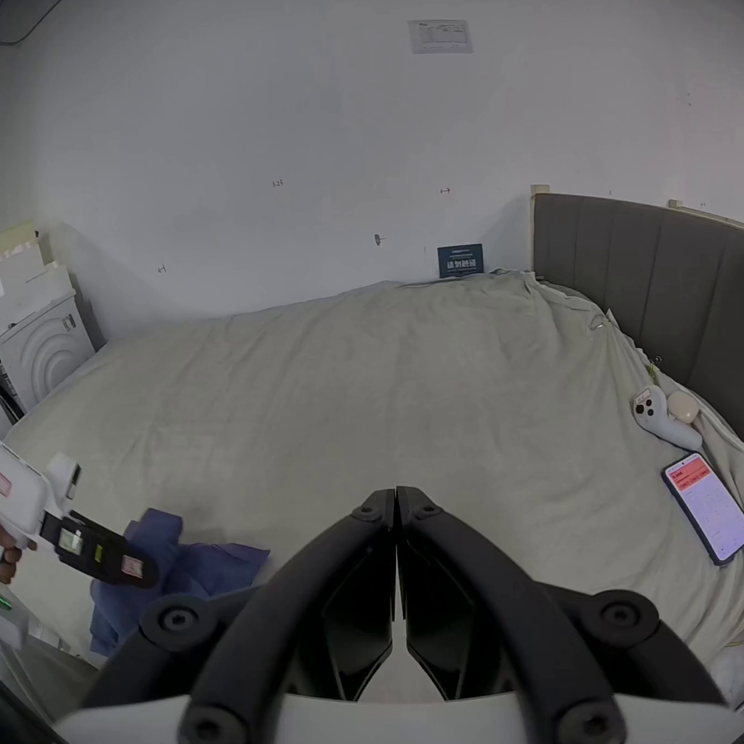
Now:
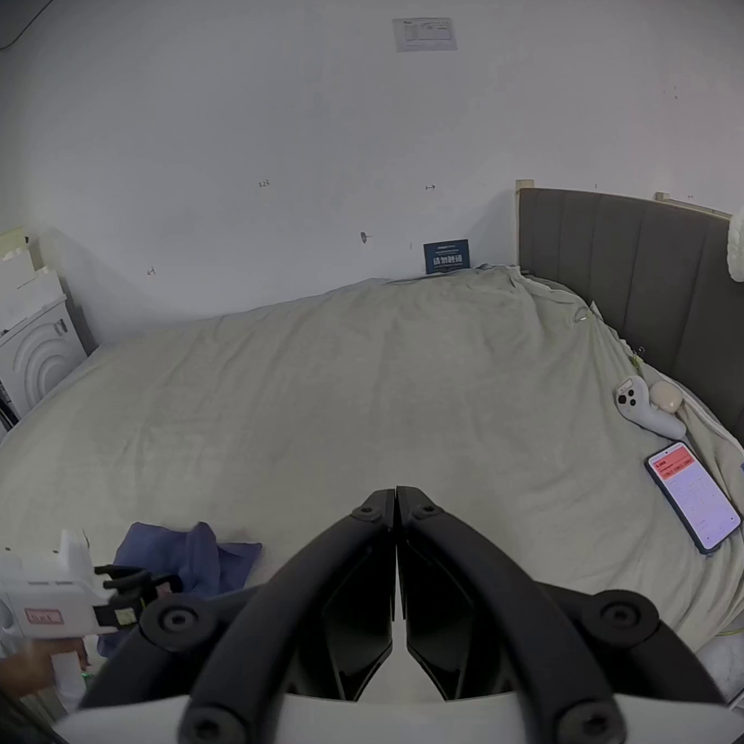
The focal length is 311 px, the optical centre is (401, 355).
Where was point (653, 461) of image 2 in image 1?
[670, 471]
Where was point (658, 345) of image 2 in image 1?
[675, 355]
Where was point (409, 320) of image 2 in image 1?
[423, 324]
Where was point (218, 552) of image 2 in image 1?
[223, 555]
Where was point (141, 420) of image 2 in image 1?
[149, 418]
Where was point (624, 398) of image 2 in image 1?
[641, 408]
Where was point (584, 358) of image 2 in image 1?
[600, 366]
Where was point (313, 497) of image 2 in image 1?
[326, 503]
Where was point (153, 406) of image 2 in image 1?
[162, 404]
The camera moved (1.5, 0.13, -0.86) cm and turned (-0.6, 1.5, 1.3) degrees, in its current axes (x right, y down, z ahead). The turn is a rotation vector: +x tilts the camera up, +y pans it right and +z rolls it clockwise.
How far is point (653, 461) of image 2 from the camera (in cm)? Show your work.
Match in image 1: (670, 471)
Lens distortion: too large to triangulate
Depth by eye ≈ 32.0 cm
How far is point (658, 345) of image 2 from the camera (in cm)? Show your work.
Match in image 1: (675, 355)
Lens distortion: too large to triangulate
Depth by eye ≈ 44.5 cm
